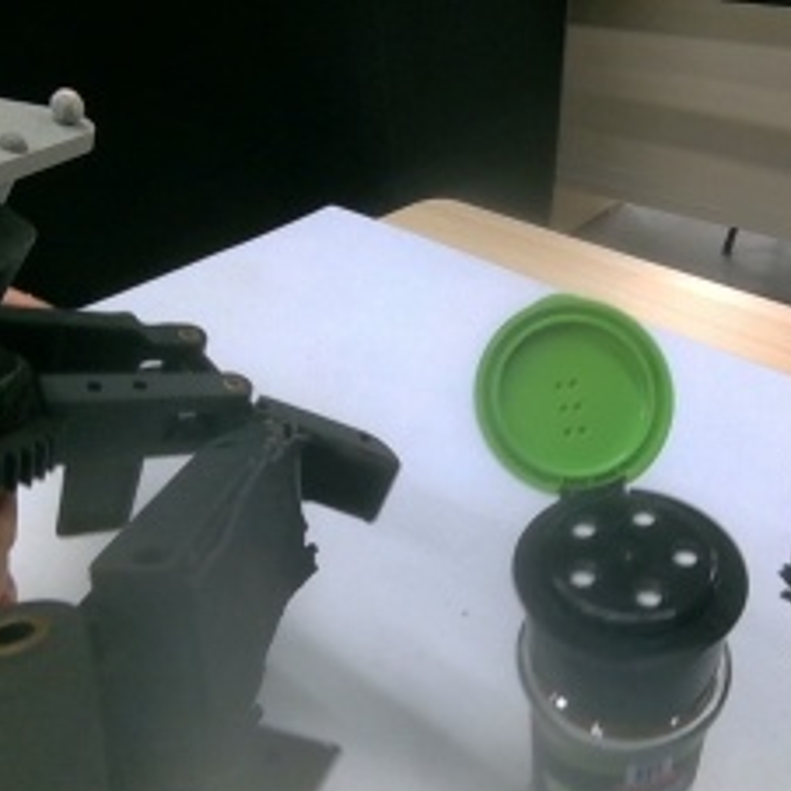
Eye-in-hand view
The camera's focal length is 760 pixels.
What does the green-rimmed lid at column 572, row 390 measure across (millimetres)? 40 mm.
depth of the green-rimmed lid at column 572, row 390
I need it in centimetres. 15.9 cm.
